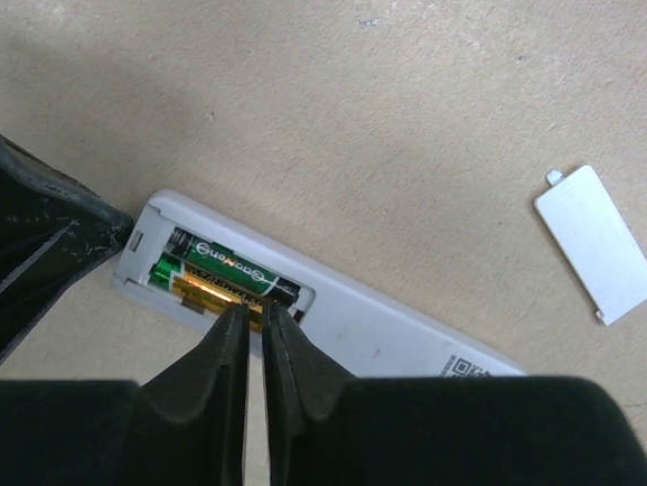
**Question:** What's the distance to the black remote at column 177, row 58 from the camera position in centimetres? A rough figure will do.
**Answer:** no black remote in view

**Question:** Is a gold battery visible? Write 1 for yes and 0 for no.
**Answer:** 1

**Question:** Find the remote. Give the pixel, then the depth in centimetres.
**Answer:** column 406, row 335, 16 centimetres

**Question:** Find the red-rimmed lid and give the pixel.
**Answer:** not visible

